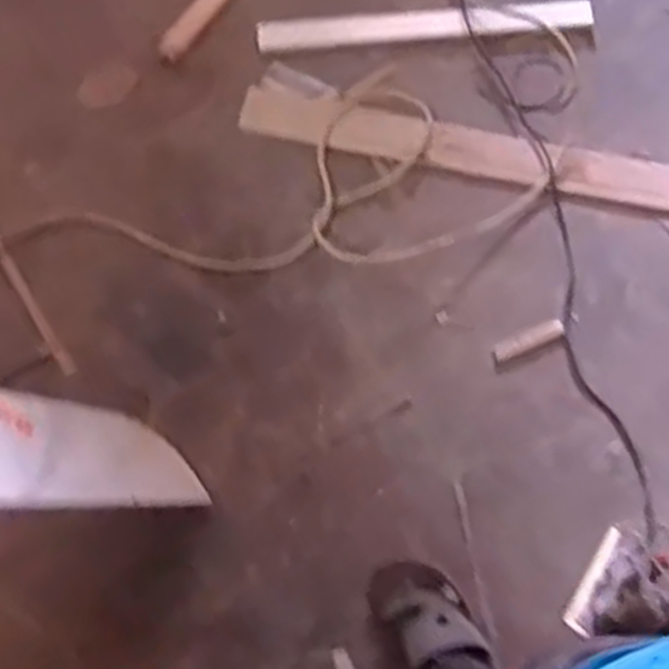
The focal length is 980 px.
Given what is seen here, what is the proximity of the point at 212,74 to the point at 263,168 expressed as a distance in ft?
0.717

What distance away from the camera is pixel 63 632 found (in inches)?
60.72

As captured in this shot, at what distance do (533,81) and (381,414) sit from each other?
666 mm

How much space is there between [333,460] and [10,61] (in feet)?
3.238

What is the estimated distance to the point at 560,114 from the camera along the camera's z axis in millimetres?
1714

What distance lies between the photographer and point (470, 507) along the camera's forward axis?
151.0 centimetres

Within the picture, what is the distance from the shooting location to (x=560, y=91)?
1710mm

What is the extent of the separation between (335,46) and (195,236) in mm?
439

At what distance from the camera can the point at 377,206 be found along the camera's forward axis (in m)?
1.677

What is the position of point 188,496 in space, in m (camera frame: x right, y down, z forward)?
(-0.209, 0.234, 1.446)

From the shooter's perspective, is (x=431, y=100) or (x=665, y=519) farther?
(x=431, y=100)

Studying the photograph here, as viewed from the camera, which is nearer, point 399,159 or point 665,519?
point 665,519

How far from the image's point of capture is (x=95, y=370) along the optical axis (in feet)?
5.360

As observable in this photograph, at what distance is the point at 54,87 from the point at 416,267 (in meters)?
0.760

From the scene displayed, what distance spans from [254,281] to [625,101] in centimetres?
73.9

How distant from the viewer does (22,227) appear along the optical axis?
1729 millimetres

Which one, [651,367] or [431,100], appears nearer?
[651,367]

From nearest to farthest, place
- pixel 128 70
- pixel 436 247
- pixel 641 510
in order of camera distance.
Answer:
pixel 641 510, pixel 436 247, pixel 128 70

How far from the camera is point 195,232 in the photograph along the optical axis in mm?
1695

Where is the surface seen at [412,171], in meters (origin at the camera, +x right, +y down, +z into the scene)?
(0.137, -0.283, 1.679)

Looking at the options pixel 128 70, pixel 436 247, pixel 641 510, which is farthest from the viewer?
pixel 128 70

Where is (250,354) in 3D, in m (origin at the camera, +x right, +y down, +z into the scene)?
(-0.134, 0.032, 1.613)

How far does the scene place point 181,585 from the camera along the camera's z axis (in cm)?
153.2
